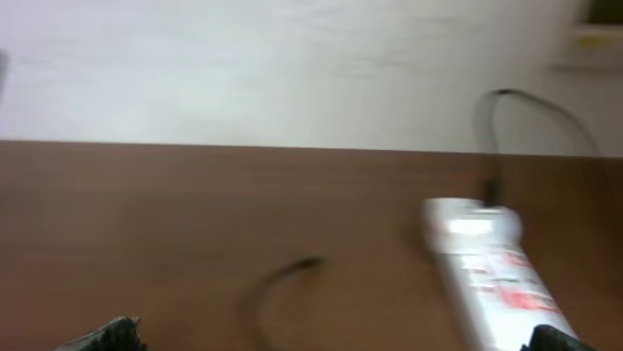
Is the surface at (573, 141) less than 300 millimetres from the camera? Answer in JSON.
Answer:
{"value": false}
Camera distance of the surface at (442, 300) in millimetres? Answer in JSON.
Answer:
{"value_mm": 340}
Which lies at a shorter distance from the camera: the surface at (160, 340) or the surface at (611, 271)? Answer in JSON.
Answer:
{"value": "surface at (160, 340)"}
